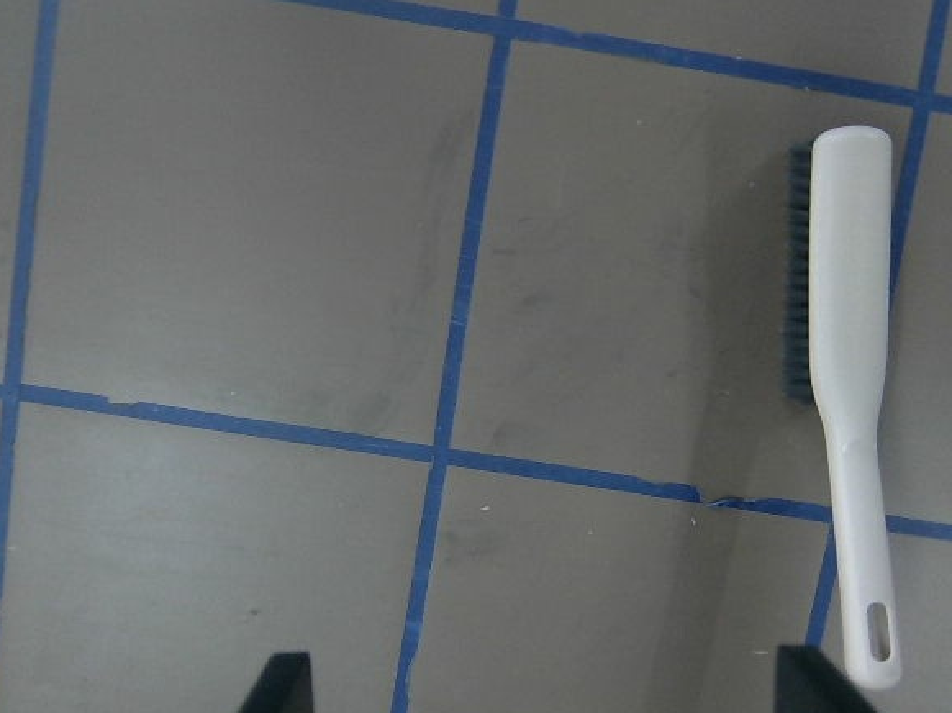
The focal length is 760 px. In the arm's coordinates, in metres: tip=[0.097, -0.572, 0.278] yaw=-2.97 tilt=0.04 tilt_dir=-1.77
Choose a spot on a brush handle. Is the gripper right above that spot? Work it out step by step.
Brush handle: pixel (849, 156)
Going straight down, the gripper lands at: (499, 465)
Error right in the image ≈ 0.172 m
Error up in the image ≈ 0.159 m
Image right, in the arm's axes = (cos(yaw), sin(yaw)) = (cos(-2.97), sin(-2.97)) = (-0.985, -0.171)
Image up, in the arm's axes = (-sin(yaw), cos(yaw)) = (0.171, -0.985)
Move = error right × image right + error up × image up = 0.172 × (-0.985, -0.171) + 0.159 × (0.171, -0.985) = (-0.142, -0.186) m
Goal = tip + move = (0.097, -0.572) + (-0.142, -0.186) = (-0.045, -0.758) m
Distance to move = √((-0.142)² + (-0.186)²) = 0.234 m
Lined up (within 0.02 m)? 0.234 ≥ 0.02, so no
